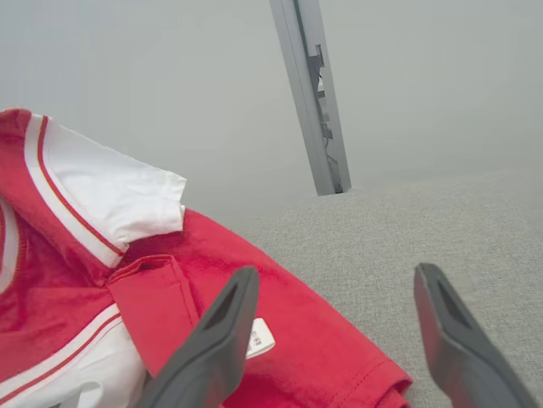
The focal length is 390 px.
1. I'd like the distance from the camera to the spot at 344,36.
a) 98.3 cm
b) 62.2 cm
b
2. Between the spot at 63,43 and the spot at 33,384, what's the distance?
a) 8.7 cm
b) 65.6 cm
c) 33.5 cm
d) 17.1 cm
b
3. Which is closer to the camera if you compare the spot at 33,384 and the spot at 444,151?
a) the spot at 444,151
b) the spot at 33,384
b
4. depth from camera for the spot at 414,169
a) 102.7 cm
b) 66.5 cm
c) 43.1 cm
b
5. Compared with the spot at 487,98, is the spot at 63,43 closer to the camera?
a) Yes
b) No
b
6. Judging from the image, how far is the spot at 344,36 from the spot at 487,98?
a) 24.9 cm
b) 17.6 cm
a
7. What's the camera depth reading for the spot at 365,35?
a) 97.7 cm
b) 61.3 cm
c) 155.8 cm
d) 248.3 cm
b
